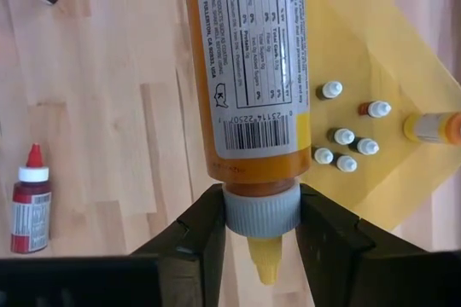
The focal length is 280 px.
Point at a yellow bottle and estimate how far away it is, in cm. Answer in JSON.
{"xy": [248, 34], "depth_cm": 7.0}
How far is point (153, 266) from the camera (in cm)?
3.4
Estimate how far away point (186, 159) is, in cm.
33.6
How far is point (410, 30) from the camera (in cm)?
27.6
